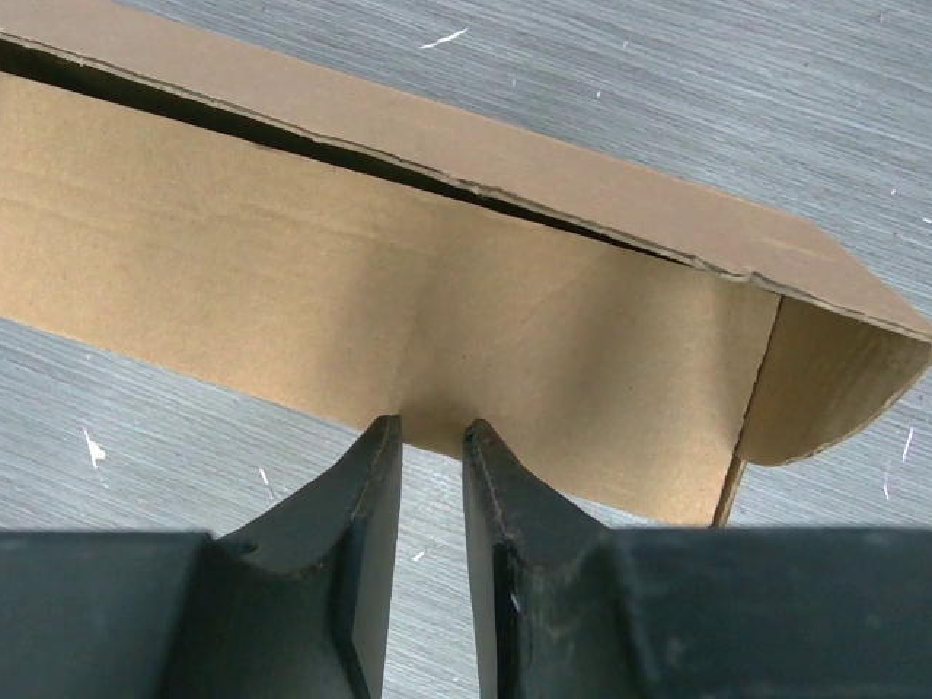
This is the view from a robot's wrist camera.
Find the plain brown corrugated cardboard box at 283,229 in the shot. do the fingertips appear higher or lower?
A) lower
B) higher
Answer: A)
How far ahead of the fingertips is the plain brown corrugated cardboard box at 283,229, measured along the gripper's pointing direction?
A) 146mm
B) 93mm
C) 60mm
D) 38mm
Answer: D)
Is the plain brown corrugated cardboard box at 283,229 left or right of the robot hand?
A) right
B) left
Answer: B)
